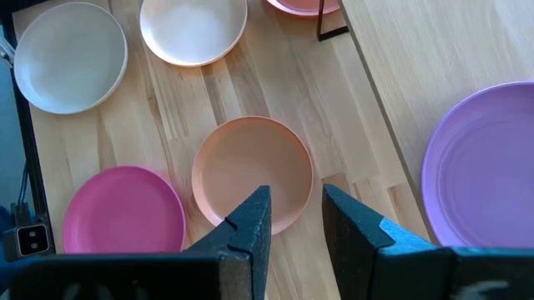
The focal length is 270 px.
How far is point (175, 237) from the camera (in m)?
0.422
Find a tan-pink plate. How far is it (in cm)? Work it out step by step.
Pixel: (249, 170)
Opposite edges: (193, 164), (313, 182)
Span in the image = sqrt((313 - 193)^2 + (182 - 164)^2) = 121 px
Real span: about 18.9 cm
Depth = focal length * real span / span in the image = 270 * 18.9 / 121 = 42.2 cm
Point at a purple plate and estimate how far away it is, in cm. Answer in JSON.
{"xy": [489, 167], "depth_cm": 26.2}
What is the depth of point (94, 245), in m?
0.433
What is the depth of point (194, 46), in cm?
46.6
